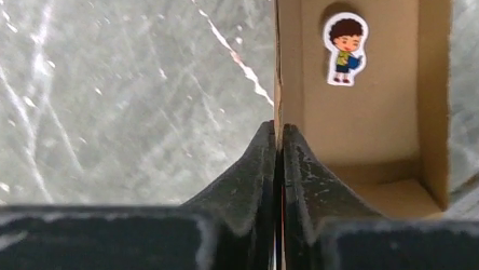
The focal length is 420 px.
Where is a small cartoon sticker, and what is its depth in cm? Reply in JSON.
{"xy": [344, 36], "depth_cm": 29.0}
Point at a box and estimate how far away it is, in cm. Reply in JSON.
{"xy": [378, 131], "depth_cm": 31.4}
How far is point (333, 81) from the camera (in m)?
0.296
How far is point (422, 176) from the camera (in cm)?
31.4
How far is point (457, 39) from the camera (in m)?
0.312
